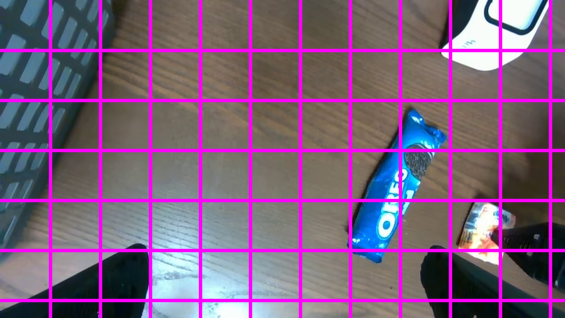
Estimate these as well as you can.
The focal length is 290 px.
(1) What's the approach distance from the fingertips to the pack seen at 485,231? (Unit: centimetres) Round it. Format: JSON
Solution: {"value_cm": 23}
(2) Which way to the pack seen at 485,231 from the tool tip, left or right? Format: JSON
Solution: {"value": "right"}
